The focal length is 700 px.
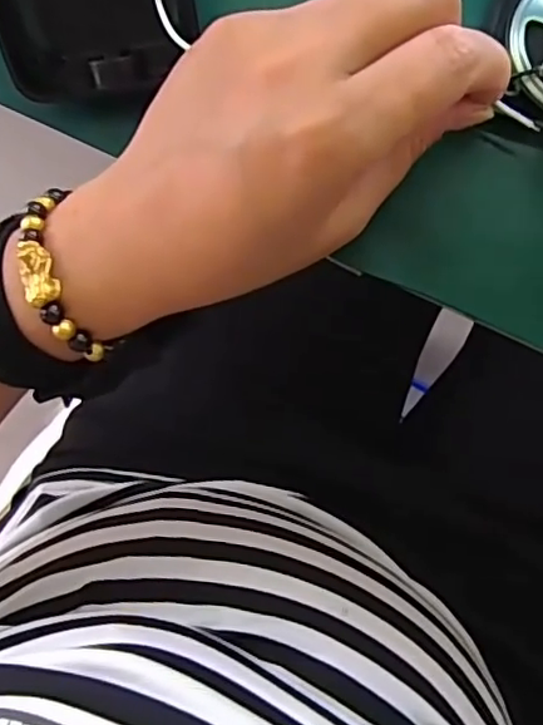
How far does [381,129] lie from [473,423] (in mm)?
349

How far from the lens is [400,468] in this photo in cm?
48.7

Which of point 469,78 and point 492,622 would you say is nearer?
point 469,78

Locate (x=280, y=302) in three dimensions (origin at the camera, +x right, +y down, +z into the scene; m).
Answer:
(0.006, -0.039, 0.459)

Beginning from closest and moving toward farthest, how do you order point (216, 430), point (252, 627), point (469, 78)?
point (469, 78) → point (252, 627) → point (216, 430)

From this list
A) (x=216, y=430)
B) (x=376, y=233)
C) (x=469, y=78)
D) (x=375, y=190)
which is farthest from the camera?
(x=216, y=430)

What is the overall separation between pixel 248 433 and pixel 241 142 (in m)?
0.286

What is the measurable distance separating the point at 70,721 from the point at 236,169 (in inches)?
5.76

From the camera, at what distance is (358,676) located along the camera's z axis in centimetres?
29.3

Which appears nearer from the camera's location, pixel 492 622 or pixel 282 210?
pixel 282 210

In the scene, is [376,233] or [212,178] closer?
[212,178]

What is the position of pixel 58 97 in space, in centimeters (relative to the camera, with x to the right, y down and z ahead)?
(-7.5, -9.4, 24.8)

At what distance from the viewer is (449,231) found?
0.837ft

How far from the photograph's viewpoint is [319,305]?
47.2 centimetres

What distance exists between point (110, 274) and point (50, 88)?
7.6 cm

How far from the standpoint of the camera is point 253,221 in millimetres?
194

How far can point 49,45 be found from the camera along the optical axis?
0.239 m

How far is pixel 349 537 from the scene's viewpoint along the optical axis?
367 mm

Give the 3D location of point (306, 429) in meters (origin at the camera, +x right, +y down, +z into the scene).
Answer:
(0.024, 0.044, 0.472)

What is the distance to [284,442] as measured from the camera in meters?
0.465

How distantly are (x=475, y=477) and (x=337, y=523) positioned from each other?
6.06 inches

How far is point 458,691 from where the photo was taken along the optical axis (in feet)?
1.010

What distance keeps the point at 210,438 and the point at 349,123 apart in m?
0.298
